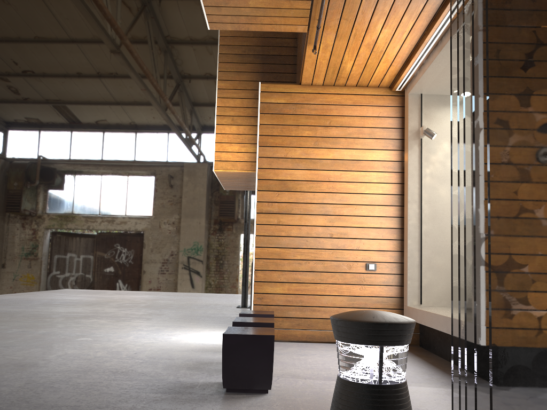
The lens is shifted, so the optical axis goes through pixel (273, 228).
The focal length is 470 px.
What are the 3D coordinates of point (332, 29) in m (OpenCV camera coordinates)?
(0.55, -1.85, 4.39)

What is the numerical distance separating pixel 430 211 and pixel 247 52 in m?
3.60

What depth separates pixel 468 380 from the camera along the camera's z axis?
115cm

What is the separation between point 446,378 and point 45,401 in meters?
2.91

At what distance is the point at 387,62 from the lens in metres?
5.03

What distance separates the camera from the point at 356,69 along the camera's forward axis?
524 cm

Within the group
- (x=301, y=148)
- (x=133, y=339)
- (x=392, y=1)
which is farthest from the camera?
(x=301, y=148)

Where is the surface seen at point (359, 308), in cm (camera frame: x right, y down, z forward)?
(100, 92, 549)

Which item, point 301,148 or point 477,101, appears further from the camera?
point 301,148

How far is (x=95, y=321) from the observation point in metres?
6.92

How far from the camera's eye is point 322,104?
569 cm

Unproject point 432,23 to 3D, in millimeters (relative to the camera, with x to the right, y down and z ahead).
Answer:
(1414, -1818, 4195)

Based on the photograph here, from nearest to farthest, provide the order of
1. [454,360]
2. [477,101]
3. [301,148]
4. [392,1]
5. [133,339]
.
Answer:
[477,101]
[454,360]
[392,1]
[133,339]
[301,148]

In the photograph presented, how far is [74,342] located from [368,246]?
134 inches

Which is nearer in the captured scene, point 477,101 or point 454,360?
point 477,101

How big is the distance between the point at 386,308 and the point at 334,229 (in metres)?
1.10

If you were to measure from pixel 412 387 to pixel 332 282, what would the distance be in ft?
7.09

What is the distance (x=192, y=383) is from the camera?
3360 millimetres

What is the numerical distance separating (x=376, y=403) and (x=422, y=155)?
14.8ft

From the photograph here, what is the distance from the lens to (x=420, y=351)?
5.08 meters

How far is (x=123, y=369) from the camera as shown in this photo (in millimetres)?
3765

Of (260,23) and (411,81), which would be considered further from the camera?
(411,81)

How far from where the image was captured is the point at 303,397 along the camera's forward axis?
121 inches
